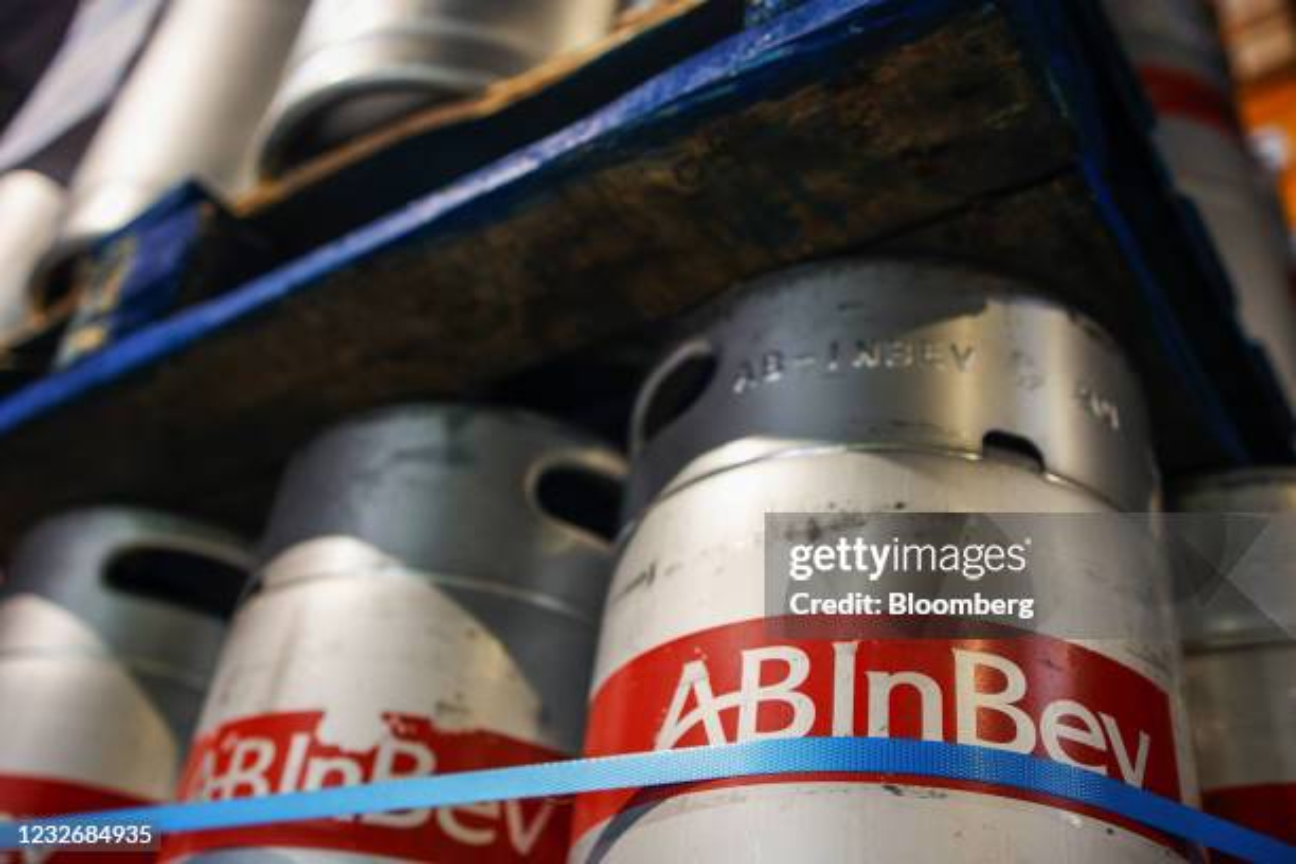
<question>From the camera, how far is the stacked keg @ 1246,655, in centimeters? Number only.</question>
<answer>118.3</answer>
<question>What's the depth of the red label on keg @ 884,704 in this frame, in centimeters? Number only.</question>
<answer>101.6</answer>
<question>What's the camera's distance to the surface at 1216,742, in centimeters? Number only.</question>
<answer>116.2</answer>
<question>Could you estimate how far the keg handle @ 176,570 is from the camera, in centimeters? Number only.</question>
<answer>171.5</answer>
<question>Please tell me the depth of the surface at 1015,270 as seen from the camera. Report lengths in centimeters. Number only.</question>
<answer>124.4</answer>
